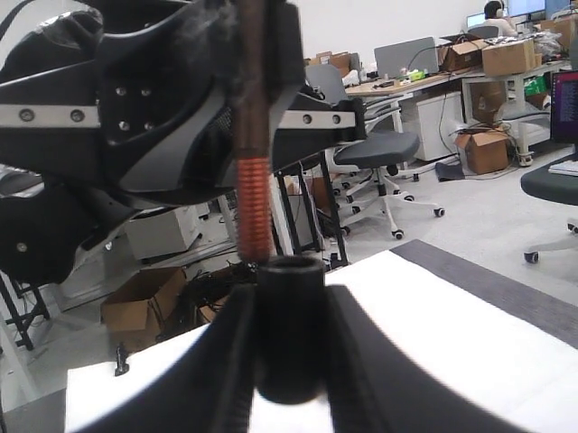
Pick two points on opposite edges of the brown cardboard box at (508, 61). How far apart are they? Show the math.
Physical span: about 20.1 cm
Edges: (506, 45), (511, 73)
Apparent span = sqrt((511 - 506)^2 + (73 - 45)^2) = 28 px
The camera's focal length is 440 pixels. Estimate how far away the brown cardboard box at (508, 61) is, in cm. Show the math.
Depth = focal length * physical span / apparent span = 440 * 20.1 / 28 = 315.9 cm
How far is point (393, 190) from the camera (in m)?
3.238
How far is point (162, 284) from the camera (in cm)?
225.5
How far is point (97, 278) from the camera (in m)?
3.247
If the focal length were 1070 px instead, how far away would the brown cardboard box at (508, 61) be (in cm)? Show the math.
Depth = focal length * physical span / apparent span = 1070 * 20.1 / 28 = 768.1 cm
